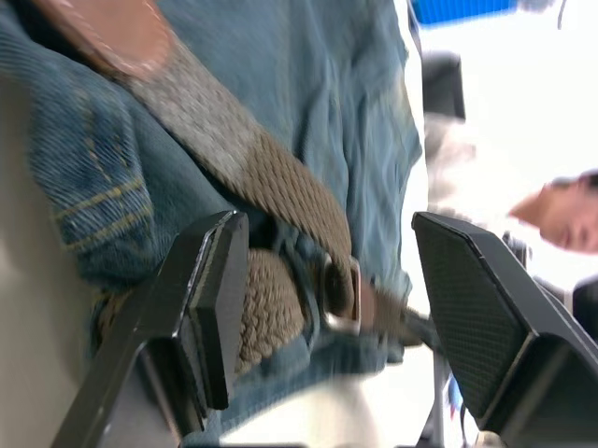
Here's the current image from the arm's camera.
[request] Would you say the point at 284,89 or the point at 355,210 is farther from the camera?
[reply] My answer is the point at 355,210.
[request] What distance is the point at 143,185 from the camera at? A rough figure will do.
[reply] It's 3 inches away.
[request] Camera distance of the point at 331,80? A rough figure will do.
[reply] 8 inches or so.
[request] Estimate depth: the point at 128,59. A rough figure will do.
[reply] Looks like 3 inches.
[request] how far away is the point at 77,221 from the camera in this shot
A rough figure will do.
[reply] That's 3 inches.
